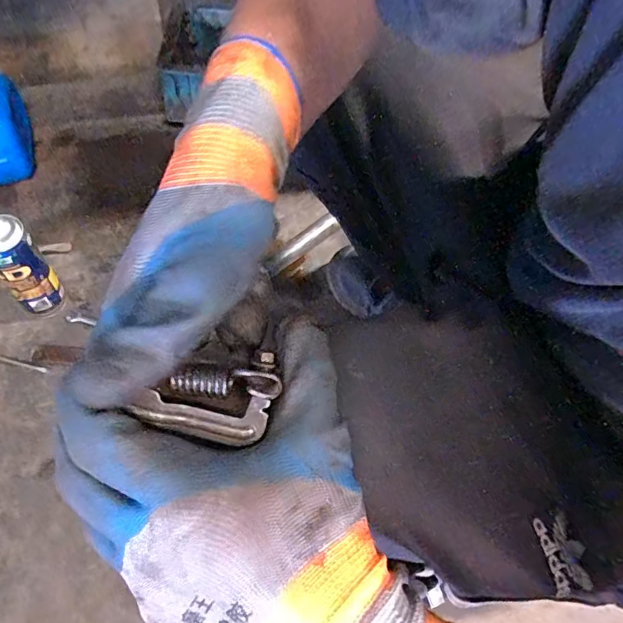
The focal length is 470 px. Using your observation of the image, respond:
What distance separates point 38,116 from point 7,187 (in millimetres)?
161

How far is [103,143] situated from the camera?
914mm

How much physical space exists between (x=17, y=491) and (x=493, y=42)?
66.2 centimetres

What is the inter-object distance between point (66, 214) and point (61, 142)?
17.2 centimetres

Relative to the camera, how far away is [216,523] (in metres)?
0.164

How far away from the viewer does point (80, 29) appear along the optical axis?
889 millimetres

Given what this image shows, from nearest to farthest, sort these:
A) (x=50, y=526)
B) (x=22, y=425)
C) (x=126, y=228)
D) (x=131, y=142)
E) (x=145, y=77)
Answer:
(x=50, y=526) → (x=22, y=425) → (x=126, y=228) → (x=131, y=142) → (x=145, y=77)

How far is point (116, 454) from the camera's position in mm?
164

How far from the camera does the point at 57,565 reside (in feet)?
1.682

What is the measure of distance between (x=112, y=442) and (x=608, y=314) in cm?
25.1

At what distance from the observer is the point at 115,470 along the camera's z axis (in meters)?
0.164

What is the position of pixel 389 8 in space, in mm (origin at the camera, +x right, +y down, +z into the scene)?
(43, -178, 302)

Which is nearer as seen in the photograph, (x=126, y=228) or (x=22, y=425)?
(x=22, y=425)

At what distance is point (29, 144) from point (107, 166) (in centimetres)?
13.4

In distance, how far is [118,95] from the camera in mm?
1002

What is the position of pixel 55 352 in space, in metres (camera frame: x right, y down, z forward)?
(-0.377, 0.062, 0.655)

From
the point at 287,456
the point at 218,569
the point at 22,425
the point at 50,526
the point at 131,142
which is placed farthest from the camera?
the point at 131,142

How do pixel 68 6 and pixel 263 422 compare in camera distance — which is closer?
pixel 263 422

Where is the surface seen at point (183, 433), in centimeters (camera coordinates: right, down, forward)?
(-5.5, 5.2, 19.1)

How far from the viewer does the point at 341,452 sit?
19.3 cm

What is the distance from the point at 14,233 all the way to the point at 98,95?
54.8cm

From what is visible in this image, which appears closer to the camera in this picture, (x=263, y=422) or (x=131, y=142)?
(x=263, y=422)

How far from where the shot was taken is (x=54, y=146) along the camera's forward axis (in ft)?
2.841
